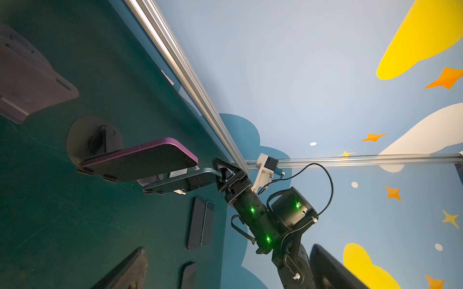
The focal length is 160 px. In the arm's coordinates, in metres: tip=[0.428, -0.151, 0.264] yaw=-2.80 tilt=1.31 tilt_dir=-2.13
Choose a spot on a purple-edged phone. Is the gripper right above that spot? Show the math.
Purple-edged phone: pixel (160, 157)
Spot straight below the gripper: (5, 228)
Error right in the image ~ 0.068 m
Error up in the image ~ 0.074 m
Image right, in the arm's axes = (cos(yaw), sin(yaw)) = (cos(-2.80), sin(-2.80)) = (-0.942, -0.335)
Image up, in the arm's axes = (-sin(yaw), cos(yaw)) = (0.335, -0.942)
Move = error right * image right + error up * image up = 0.068 * (-0.942, -0.335) + 0.074 * (0.335, -0.942) = (-0.039, -0.092) m
New position = tip + move = (0.428, -0.151) + (-0.039, -0.092) = (0.389, -0.243) m
Distance to move = sqrt((-0.039)**2 + (-0.092)**2) = 0.100 m
Lined up (within 0.02 m)? 0.100 >= 0.02, so no
